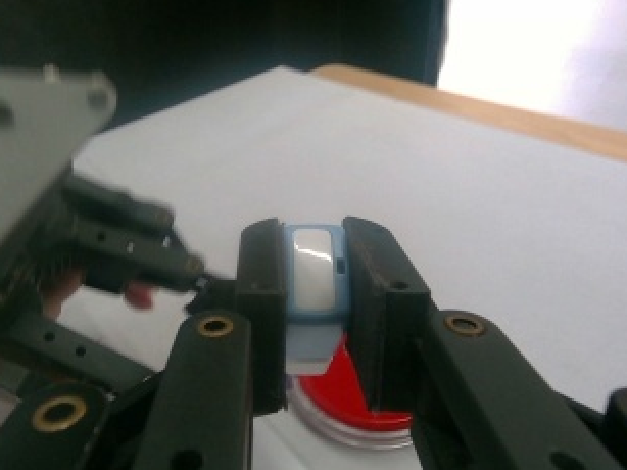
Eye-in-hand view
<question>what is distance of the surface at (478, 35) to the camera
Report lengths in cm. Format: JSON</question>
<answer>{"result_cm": 158.5}</answer>
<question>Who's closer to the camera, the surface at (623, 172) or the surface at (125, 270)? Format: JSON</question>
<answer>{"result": "surface at (125, 270)"}</answer>
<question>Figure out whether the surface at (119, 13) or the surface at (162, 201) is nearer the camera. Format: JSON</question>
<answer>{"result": "surface at (162, 201)"}</answer>
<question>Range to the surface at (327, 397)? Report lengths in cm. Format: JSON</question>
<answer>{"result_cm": 19.9}</answer>
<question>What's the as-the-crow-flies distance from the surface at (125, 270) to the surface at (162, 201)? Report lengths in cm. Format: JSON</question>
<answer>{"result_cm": 21.0}</answer>
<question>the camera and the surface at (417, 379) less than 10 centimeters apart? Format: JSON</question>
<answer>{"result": true}</answer>
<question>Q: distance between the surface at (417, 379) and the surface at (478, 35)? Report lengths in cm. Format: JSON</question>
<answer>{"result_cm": 176.5}</answer>
